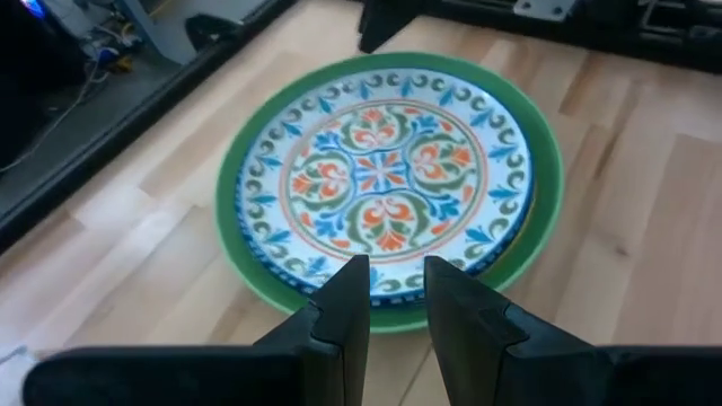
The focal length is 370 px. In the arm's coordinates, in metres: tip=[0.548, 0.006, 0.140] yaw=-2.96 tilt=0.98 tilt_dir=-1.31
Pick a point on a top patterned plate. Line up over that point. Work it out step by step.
Top patterned plate: pixel (384, 179)
Where the gripper would land: (406, 371)
Gap right in the image ≈ -0.008 m
Gap up in the image ≈ 0.121 m
Image right, in the arm's axes = (cos(yaw), sin(yaw)) = (cos(-2.96), sin(-2.96)) = (-0.984, -0.181)
Image up, in the arm's axes = (-sin(yaw), cos(yaw)) = (0.181, -0.984)
Move = gap right × image right + gap up × image up = -0.008 × (-0.984, -0.181) + 0.121 × (0.181, -0.984) = (0.030, -0.118) m
New position = tip + move = (0.548, 0.006) + (0.030, -0.118) = (0.578, -0.112) m
Length of the move = √(0.030² + (-0.118)²) = 0.122 m
Lined up already (within 0.02 m)? 0.122 ≥ 0.02, so no
